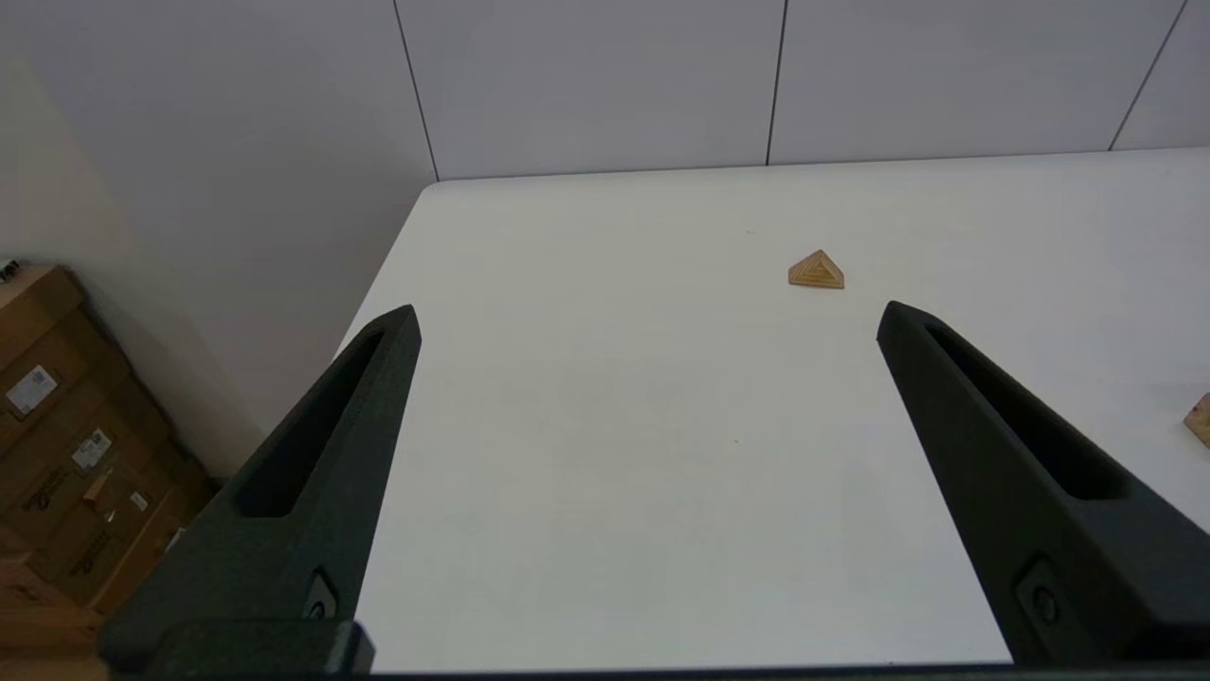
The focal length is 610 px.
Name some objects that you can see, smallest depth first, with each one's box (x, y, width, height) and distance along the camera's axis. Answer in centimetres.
- wooden triangular block: [788, 250, 56, 38], 53.6 cm
- brown cardboard box: [0, 309, 109, 142], 84.0 cm
- brown cardboard box: [0, 265, 82, 104], 84.2 cm
- brown cardboard box: [0, 504, 131, 105], 93.3 cm
- brown cardboard box: [0, 379, 167, 171], 99.6 cm

